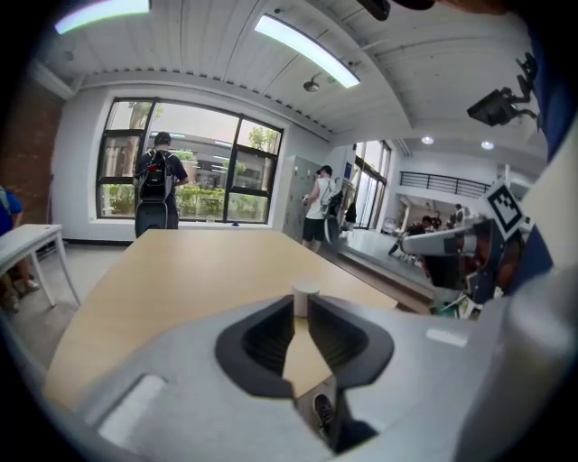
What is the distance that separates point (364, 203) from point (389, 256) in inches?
115.90

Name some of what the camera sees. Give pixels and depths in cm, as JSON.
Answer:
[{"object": "cup", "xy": [305, 289], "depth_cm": 31.1}]

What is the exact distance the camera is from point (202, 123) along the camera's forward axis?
1.704 metres

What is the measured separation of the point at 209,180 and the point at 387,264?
11.174 ft

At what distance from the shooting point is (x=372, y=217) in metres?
5.344

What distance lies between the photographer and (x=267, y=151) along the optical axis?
2.504 meters

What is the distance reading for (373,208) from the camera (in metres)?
5.245

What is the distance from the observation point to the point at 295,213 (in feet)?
8.017

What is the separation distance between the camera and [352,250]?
8.262 ft

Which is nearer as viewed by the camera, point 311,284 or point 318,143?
point 311,284

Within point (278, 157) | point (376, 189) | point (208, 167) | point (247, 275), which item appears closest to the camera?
point (247, 275)

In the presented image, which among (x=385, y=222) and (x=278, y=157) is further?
(x=385, y=222)

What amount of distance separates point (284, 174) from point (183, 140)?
1.872m

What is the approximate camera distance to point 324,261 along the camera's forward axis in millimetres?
710

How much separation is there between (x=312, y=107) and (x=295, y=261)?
2693mm

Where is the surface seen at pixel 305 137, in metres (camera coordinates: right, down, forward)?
(0.257, -1.925, 2.536)

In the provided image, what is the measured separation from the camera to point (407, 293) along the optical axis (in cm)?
141.0

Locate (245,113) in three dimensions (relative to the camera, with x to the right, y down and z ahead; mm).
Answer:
(-869, -2090, 1931)
